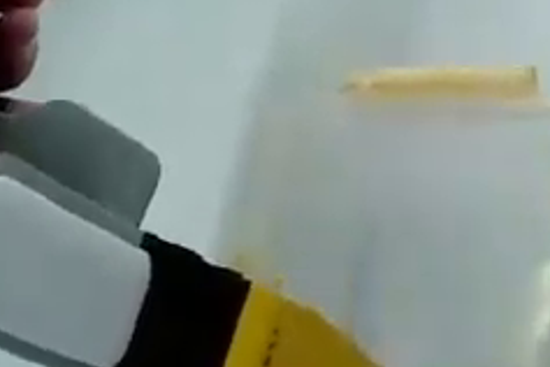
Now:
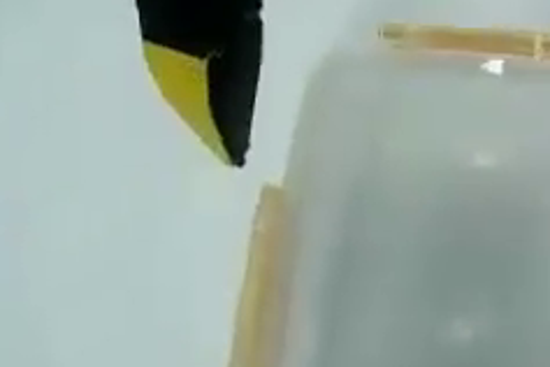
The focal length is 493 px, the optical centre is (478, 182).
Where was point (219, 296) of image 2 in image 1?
hidden
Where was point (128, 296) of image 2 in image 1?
hidden
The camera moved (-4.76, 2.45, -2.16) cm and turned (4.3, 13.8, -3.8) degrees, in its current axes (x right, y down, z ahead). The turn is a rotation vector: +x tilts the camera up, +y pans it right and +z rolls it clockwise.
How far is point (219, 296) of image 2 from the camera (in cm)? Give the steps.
Match in image 1: hidden, so can't triangulate
Depth ≈ 19.6 cm
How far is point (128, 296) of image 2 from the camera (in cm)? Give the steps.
Match in image 1: hidden, so can't triangulate
Depth ≈ 19.5 cm
